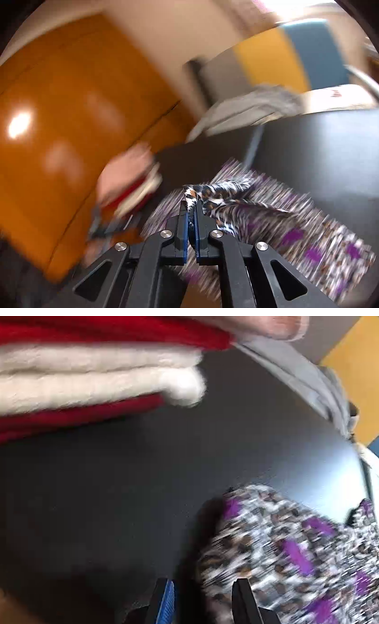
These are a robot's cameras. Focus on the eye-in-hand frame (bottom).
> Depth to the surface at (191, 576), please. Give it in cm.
18.2 centimeters.
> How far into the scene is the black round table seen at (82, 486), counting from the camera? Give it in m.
0.186 meters.
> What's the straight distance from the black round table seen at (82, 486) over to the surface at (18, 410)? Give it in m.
0.071 meters.
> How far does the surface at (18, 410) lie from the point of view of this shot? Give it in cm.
14.6 centimeters.
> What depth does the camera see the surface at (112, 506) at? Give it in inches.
7.4 inches.
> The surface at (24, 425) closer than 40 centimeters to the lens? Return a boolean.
True
